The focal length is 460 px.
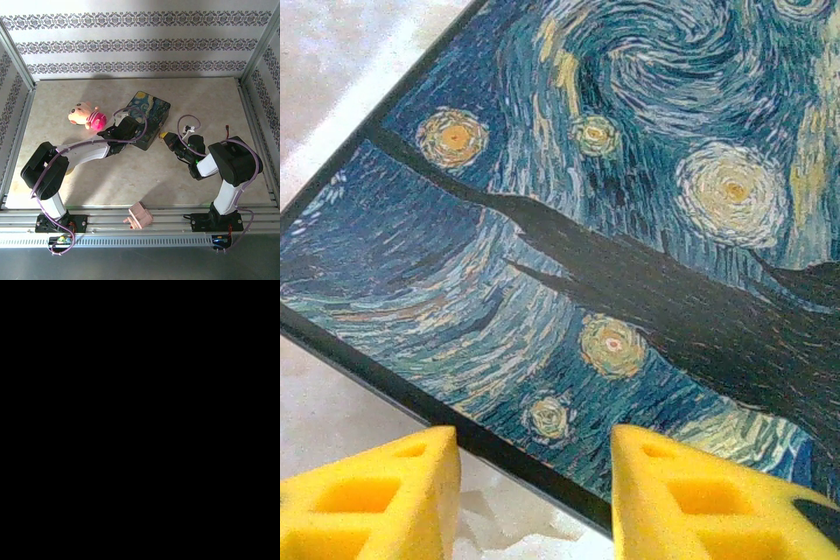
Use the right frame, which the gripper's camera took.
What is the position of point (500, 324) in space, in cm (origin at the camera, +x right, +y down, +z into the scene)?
(-1.3, 0.9, 9.9)

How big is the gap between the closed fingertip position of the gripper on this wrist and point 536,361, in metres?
0.018

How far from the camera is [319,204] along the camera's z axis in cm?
10.3

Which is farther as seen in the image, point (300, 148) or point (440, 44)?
point (300, 148)

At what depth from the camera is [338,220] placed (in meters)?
0.102

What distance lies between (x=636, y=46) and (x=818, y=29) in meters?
0.057

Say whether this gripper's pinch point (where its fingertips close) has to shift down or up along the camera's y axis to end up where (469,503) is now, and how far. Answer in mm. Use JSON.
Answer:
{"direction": "down", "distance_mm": 46}

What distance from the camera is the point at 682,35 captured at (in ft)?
0.438

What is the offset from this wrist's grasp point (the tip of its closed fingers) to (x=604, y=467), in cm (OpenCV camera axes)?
(1.4, 0.2, -0.1)

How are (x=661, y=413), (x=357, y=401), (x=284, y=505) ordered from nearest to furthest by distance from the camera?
(x=284, y=505), (x=661, y=413), (x=357, y=401)

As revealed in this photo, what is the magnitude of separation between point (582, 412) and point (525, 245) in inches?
1.52

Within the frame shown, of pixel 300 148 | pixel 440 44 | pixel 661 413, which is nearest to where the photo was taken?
pixel 661 413

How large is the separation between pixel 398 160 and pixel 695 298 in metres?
0.077

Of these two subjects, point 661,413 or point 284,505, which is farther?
point 661,413

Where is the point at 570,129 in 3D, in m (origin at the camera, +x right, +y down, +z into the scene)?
(0.002, -0.038, 0.117)

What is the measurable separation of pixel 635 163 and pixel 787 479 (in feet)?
0.256

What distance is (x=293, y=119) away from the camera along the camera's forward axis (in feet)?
0.645

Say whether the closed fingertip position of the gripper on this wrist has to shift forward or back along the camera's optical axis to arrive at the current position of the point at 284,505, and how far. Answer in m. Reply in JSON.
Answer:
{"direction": "back", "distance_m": 0.034}

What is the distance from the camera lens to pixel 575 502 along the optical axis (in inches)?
3.56

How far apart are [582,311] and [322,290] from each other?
5.7 centimetres

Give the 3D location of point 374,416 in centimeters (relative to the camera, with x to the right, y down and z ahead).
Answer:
(-6.9, 5.1, 16.6)

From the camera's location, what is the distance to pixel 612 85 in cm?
12.3

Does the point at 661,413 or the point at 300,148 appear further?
the point at 300,148

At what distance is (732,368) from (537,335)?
43mm

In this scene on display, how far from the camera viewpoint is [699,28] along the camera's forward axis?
5.33 inches

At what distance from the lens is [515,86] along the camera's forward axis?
0.389 ft

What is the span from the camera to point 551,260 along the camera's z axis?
0.105m
